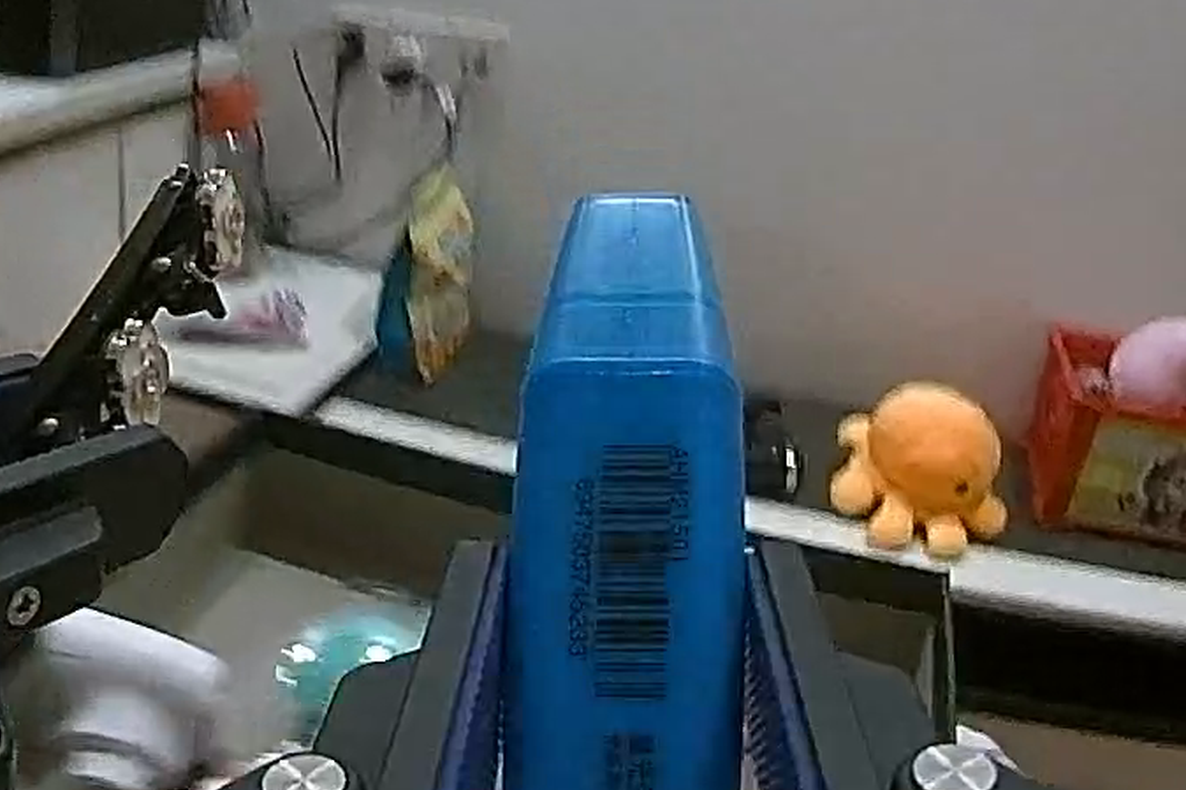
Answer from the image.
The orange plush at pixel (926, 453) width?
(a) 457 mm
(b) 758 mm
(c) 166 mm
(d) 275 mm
c
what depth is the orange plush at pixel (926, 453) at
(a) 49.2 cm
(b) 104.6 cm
b
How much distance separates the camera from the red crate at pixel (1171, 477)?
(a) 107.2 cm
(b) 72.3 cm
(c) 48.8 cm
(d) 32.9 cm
a
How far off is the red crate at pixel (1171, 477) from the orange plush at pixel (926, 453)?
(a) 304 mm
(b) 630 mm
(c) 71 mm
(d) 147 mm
a
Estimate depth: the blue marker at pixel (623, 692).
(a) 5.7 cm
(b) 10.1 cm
b
